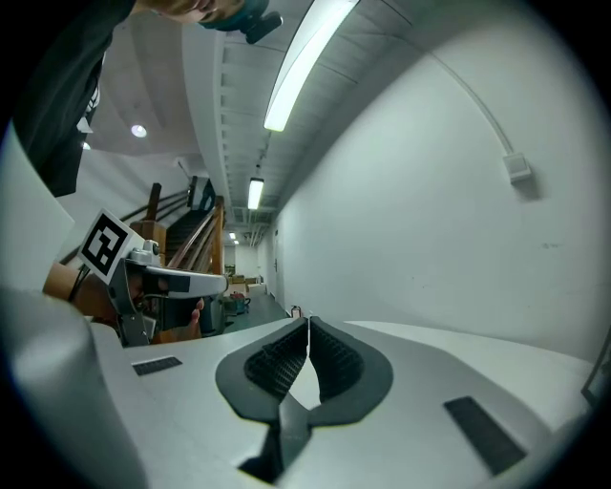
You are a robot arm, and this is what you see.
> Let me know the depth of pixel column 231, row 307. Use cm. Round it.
About 264 cm
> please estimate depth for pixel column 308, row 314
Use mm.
About 1768 mm
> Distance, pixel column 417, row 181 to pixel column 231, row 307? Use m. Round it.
About 3.36 m
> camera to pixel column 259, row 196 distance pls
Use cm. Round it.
About 251 cm
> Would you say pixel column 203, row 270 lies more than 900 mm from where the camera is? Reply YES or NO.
YES
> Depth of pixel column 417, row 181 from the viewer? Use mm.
About 582 mm
